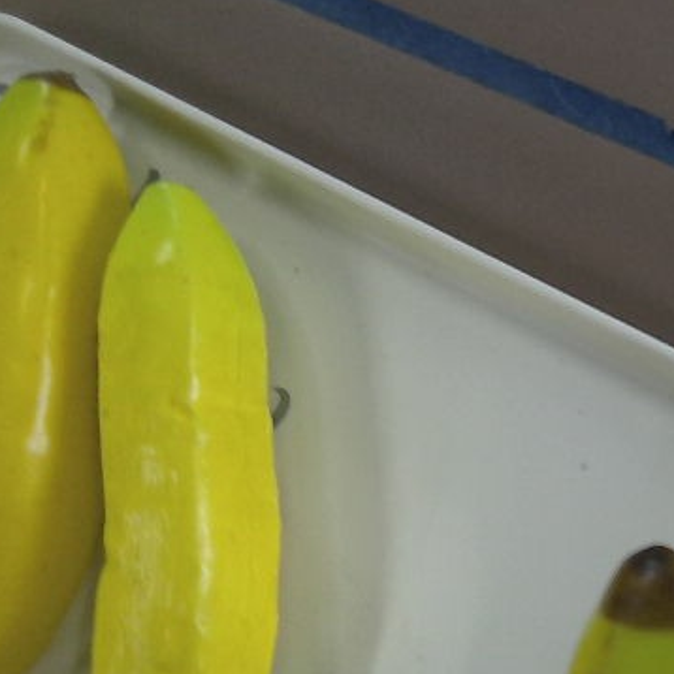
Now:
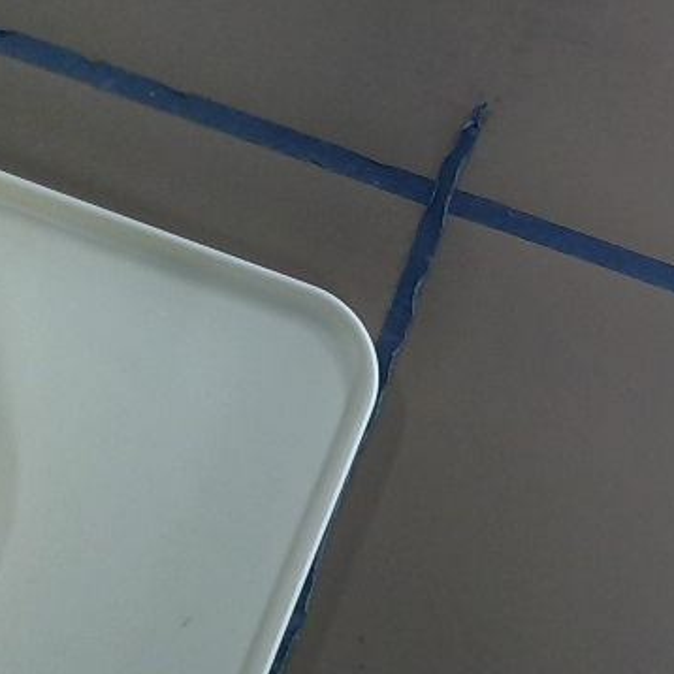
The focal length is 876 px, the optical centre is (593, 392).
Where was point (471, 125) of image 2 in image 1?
out of view
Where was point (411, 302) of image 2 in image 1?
out of view
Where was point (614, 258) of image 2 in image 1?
out of view
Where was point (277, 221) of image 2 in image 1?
out of view
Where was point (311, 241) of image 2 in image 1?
out of view
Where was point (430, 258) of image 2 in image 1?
out of view
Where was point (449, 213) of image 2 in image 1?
out of view
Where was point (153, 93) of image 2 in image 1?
out of view
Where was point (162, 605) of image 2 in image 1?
out of view
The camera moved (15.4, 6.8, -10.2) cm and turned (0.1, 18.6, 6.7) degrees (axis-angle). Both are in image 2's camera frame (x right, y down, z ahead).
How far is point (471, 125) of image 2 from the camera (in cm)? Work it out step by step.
Match in image 1: out of view, so can't triangulate
Depth ≈ 33.4 cm
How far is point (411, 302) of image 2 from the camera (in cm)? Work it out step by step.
Match in image 1: out of view, so can't triangulate
Depth ≈ 32.8 cm
